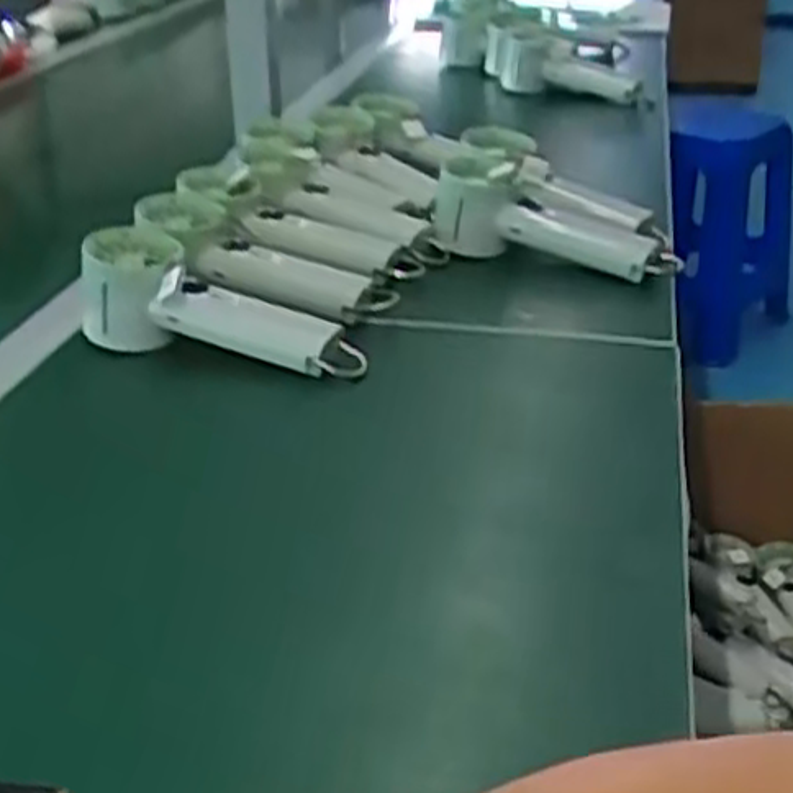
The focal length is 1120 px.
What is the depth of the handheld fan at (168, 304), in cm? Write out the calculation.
Edges: (81, 319), (365, 354)
Physical size ≈ 18.4 cm
Size in the image = √((365 - 81)² + (354 - 319)²) = 286 px
Distance = focal length · physical size / size in the image = 1120 · 18.4 / 286 = 72.1 cm
